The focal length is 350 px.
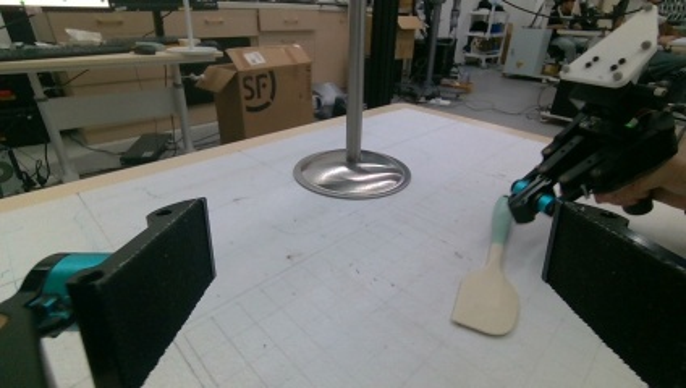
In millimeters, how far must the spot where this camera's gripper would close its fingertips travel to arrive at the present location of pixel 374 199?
291

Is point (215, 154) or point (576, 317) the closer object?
point (576, 317)

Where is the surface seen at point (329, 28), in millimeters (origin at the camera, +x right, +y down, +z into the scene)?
(-127, -1498, 3159)

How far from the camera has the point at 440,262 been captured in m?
0.304

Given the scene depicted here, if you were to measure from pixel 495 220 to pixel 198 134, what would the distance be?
2.573m

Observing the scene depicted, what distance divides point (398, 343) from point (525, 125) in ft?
9.675

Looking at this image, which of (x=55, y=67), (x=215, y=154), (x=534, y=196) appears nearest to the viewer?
(x=534, y=196)

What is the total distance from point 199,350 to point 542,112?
330.0 cm

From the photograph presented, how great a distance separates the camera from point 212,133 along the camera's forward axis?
8.577 feet

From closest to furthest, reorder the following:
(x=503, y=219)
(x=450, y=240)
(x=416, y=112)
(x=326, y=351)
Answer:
(x=326, y=351) → (x=450, y=240) → (x=503, y=219) → (x=416, y=112)

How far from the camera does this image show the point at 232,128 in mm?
2005

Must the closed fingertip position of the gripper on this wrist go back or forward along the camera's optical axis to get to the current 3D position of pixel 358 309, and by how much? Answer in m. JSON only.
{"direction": "forward", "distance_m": 0.139}

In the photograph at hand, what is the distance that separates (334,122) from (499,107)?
295.1cm

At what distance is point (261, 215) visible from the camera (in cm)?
36.3

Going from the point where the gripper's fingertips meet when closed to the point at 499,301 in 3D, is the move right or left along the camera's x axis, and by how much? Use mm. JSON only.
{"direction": "right", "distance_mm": 108}

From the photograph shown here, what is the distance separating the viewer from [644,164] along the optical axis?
272mm

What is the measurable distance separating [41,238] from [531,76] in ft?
15.461

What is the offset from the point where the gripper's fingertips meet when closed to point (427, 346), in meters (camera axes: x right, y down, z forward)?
(0.045, 0.091, 0.112)

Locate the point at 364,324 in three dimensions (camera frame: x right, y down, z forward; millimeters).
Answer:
(15, 89, 241)

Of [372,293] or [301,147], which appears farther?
[301,147]

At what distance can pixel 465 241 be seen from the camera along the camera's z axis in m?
0.334

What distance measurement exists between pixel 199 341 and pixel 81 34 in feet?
6.463

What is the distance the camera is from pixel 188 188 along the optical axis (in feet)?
1.348

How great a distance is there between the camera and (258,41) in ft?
9.062

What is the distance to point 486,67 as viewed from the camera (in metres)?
4.646

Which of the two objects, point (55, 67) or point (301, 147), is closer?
point (301, 147)

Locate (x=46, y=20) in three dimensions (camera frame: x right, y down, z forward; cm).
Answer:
(-157.6, -92.4, 185.2)
